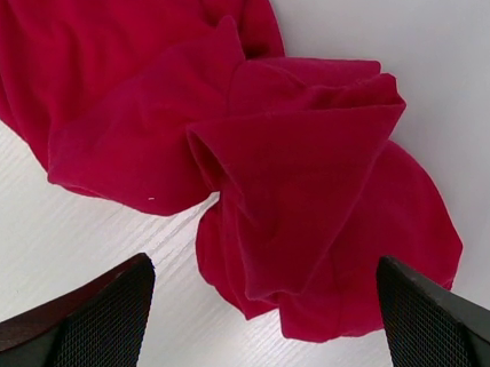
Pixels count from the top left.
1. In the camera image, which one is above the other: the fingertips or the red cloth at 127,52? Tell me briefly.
In the camera image, the red cloth at 127,52 is above the fingertips.
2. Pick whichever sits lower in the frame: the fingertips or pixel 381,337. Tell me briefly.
Pixel 381,337 is lower in the frame.
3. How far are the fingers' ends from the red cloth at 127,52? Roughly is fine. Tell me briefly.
It measures 17 cm.
